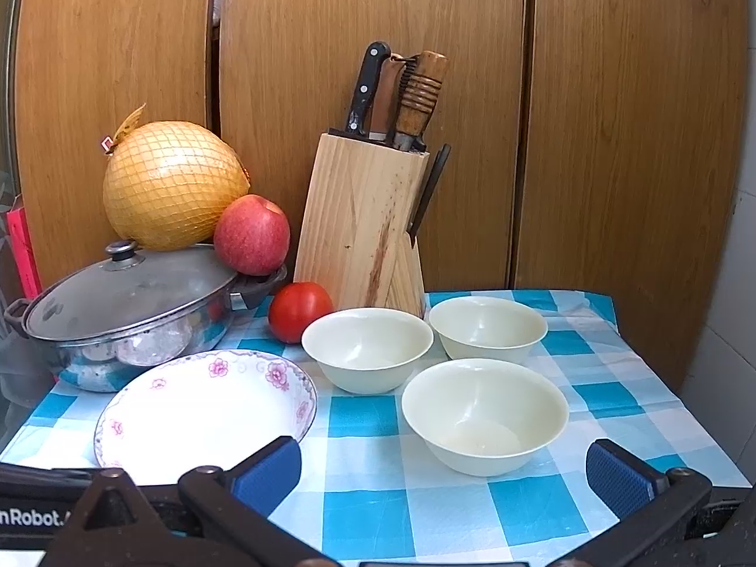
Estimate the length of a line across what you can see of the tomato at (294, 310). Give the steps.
Actual size ≈ 7.0 cm
Endpoints: (272, 332), (321, 286)
Size in the image = √((321 − 272)² + (332 − 286)²) = 67 px
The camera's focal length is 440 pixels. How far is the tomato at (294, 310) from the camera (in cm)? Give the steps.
Distance from the camera = focal length × actual size / size in the image = 440 × 7.0 / 67 = 46.0 cm
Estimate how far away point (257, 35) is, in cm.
38.0
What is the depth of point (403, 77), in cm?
40.0
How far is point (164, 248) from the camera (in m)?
0.393
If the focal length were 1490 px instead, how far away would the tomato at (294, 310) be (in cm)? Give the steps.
Distance from the camera = focal length × actual size / size in the image = 1490 × 7.0 / 67 = 155.7 cm
